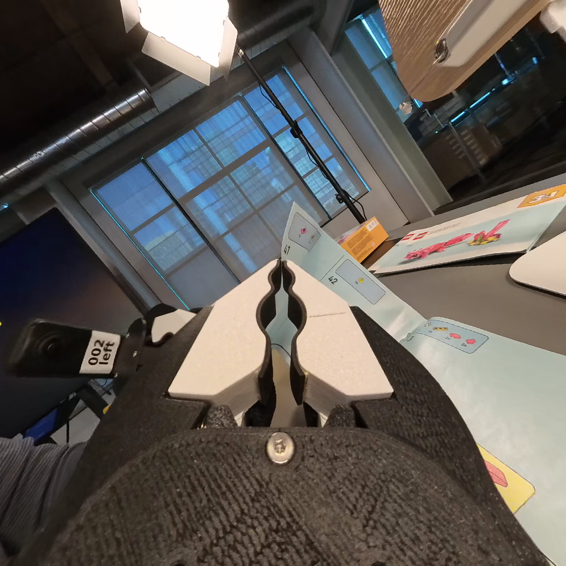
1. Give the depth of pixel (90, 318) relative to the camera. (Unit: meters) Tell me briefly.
Roughly 1.44 metres.
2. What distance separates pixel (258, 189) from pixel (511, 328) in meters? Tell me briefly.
3.34 metres
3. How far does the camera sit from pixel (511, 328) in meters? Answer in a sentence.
It's about 0.15 metres away.
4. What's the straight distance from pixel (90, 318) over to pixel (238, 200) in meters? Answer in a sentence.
It comes to 2.23 metres.
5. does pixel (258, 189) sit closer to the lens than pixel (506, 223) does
No.
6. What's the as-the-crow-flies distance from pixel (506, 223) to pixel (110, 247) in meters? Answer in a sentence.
They're about 3.39 metres apart.
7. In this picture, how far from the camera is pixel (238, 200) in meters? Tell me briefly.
Approximately 3.15 metres.
